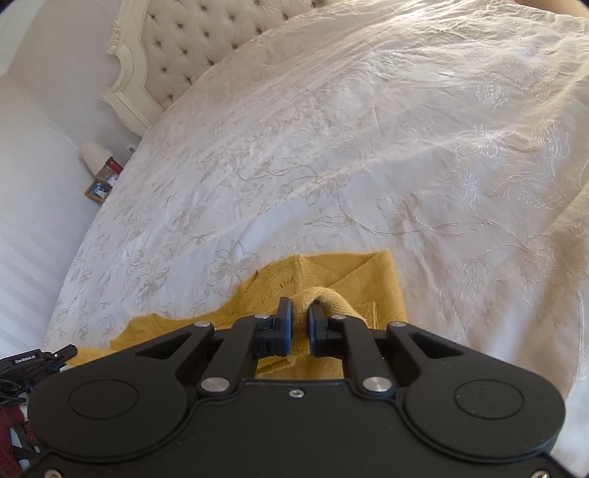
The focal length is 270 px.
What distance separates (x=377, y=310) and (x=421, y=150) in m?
0.184

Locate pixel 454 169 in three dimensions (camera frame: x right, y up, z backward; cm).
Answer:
(15.4, 7.3, -23.4)

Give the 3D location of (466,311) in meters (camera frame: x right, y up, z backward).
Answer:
(0.121, -0.050, -0.168)

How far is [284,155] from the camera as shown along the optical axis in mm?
419

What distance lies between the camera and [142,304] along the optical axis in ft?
1.271

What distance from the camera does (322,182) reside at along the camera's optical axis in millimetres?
322

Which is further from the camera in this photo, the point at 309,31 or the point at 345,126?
the point at 309,31

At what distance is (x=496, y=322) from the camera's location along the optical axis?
0.490ft

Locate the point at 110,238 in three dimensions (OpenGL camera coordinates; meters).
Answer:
(-0.594, 0.017, -0.719)

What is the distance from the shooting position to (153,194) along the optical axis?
69.0 centimetres

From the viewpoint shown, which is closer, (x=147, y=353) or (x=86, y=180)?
(x=147, y=353)

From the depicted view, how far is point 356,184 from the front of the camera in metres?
0.291

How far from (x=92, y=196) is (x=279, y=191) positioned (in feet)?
6.145

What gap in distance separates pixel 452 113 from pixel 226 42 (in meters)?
1.399

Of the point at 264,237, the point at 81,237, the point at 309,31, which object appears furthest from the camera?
the point at 81,237

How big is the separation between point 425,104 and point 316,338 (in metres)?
0.355

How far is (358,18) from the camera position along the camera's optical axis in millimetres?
756

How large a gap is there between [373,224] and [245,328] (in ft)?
0.632

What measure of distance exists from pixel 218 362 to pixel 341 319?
5.1cm

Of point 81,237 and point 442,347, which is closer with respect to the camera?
point 442,347

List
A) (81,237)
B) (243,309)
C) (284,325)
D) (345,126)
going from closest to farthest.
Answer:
(284,325)
(243,309)
(345,126)
(81,237)

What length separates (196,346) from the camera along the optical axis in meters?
0.075

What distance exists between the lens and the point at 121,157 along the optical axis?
157.9 centimetres
